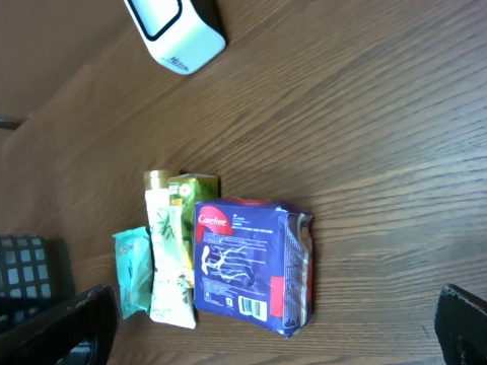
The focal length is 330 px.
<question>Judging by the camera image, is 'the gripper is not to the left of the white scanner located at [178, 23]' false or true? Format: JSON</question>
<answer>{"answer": "true"}</answer>
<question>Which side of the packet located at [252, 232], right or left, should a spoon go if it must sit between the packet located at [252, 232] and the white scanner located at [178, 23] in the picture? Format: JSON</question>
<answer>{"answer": "left"}</answer>
